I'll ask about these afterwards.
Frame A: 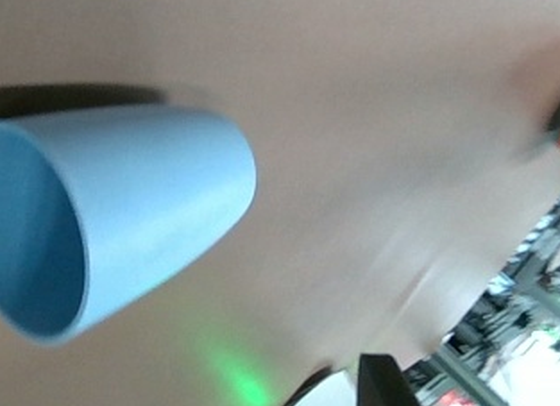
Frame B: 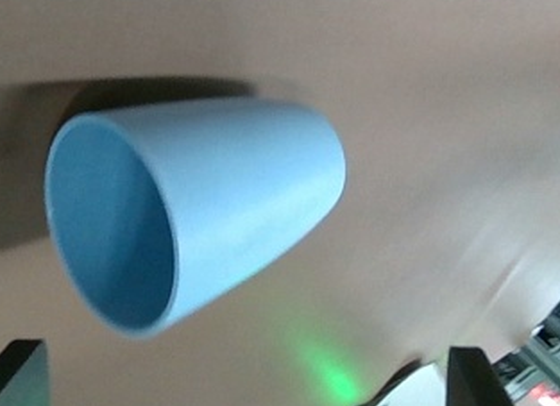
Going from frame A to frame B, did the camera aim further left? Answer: Yes.
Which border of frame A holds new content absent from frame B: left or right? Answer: Right.
